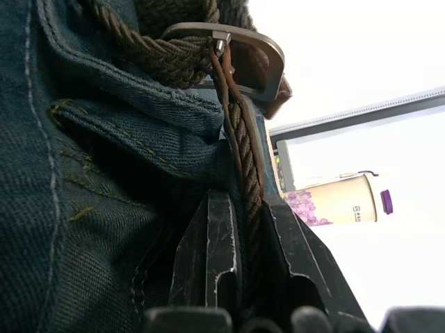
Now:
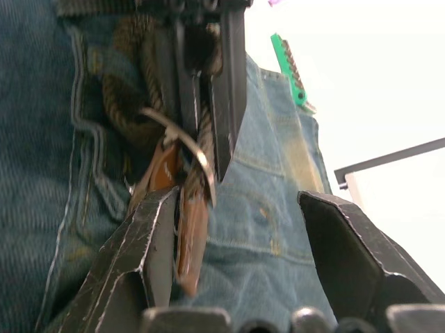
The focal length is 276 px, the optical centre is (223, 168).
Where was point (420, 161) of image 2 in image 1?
[339, 134]
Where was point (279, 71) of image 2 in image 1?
hidden
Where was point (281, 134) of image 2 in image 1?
hidden
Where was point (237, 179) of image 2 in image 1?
hidden
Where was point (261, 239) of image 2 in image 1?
hidden
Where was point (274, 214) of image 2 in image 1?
hidden
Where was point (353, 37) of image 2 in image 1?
[297, 9]
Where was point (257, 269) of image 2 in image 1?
hidden
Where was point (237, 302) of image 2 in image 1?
hidden
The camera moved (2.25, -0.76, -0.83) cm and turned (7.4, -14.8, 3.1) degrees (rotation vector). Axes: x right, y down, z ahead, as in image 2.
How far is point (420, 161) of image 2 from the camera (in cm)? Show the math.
In image 1: (339, 134)
Lens distortion: small
Corrected for the turn = (339, 134) rotated by (-7.4, 14.8, -3.1) degrees = (432, 158)
Parallax in x = 432 − 420 = 12 px
Pixels from centre = 432 − 223 = 209 px
Depth = (focal length × move right − pixels from centre × move ahead) ÷ parallax = (276 × 2.25 − 209 × (-0.83)) ÷ 12 = (621 − (-173.47)) ÷ 12 = 794.47 ÷ 12 = 66.2 cm
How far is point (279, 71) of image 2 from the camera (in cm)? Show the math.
In image 1: hidden, so can't triangulate
Estimated depth ≈ 46.3 cm
